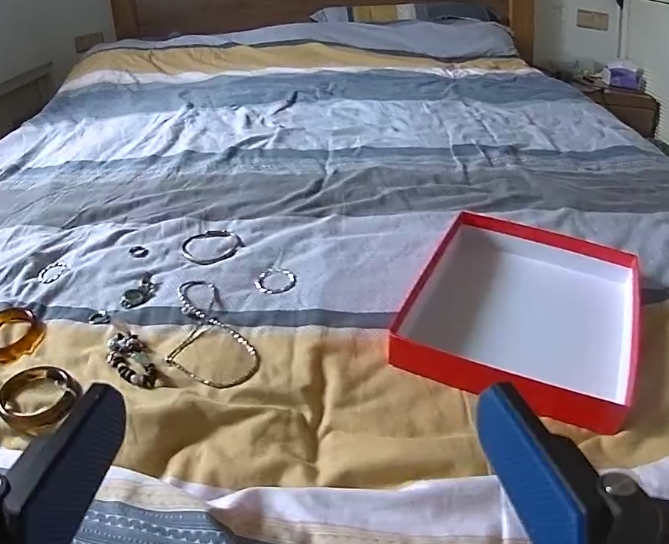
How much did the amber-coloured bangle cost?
Can't tell from a photo.
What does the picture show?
Several pieces of jewellery and an open red box with a white inside lie on a bed with striped covers, with two gripper fingers in the foreground.
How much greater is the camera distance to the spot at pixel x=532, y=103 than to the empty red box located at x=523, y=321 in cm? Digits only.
63.2
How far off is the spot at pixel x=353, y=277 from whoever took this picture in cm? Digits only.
49.4
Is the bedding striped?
Yes, it is striped.
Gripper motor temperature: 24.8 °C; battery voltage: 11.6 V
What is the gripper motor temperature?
The gripper motor temperature is 24.8 °C.
